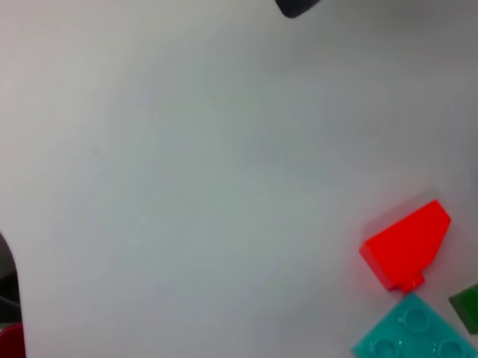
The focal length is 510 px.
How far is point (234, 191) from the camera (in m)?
0.212
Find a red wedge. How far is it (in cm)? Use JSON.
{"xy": [405, 243], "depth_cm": 18.3}
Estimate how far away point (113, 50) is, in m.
0.241
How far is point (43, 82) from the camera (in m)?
0.241
